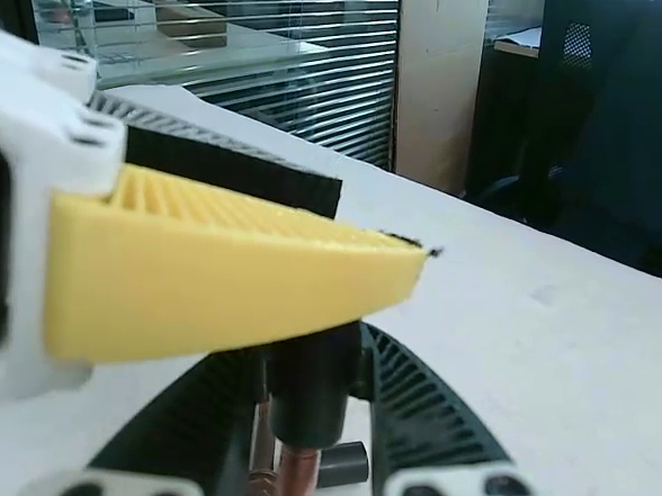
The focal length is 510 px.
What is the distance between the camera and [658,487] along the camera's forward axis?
0.264 m

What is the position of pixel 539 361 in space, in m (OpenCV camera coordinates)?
(0.141, 0.077, 0.342)

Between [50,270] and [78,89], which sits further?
[78,89]

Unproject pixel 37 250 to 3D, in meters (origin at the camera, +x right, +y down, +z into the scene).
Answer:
(-0.035, 0.000, 0.062)

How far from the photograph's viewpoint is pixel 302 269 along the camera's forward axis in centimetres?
8.8

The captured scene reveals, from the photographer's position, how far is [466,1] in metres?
1.689

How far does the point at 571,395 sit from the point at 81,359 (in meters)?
0.322

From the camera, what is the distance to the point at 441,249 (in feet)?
1.518

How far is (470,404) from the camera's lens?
0.301m

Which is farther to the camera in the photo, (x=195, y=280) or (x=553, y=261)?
(x=553, y=261)

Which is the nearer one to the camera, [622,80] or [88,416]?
[88,416]

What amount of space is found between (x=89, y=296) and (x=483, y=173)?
2373 millimetres

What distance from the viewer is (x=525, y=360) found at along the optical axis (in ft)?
1.120

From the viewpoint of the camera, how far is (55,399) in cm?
27.8

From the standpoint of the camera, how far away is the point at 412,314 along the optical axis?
37.1 cm

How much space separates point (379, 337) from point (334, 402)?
0.062 feet

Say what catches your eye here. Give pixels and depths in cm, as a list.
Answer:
- bolt [260,492]: 22.5 cm
- sleeve [314,398]: 12.0 cm

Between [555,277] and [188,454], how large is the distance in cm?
41.9
